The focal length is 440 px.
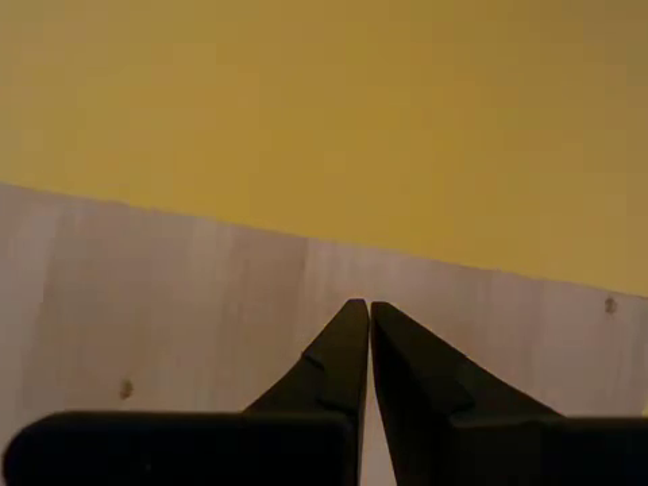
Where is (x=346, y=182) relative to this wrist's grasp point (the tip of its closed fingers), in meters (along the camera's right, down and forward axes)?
(-0.003, -0.042, 0.051)

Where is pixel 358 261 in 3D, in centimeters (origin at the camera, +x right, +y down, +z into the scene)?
(1.2, 0.7, 15.8)

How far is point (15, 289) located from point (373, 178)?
0.133 metres

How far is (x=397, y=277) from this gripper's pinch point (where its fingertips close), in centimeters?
5.2

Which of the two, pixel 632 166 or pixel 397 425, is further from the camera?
pixel 632 166

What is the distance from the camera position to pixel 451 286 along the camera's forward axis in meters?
0.158

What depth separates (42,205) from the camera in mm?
155

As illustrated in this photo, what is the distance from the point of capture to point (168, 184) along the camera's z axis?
6.21 inches

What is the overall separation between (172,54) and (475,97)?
0.115m

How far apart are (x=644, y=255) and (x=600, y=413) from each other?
2.40 inches

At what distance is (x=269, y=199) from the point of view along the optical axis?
0.520 feet

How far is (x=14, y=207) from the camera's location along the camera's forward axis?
155 mm

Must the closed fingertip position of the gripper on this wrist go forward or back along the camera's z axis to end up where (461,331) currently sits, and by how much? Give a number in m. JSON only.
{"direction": "forward", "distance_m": 0.048}

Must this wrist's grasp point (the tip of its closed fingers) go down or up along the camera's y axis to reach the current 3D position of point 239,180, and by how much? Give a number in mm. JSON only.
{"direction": "up", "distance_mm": 43}

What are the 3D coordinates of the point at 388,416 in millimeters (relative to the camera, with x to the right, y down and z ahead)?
(13, 35, 88)

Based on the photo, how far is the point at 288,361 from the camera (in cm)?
15.4

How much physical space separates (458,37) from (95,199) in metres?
0.148

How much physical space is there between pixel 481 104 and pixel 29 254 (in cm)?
17.3

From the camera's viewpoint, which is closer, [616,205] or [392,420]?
[392,420]

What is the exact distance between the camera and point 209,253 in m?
0.156

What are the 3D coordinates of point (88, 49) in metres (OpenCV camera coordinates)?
(-0.087, -0.071, 0.161)

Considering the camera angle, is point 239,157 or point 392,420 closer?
point 392,420

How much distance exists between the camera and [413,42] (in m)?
0.166

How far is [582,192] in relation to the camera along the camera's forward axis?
0.534 feet

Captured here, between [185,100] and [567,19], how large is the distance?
15.0 cm
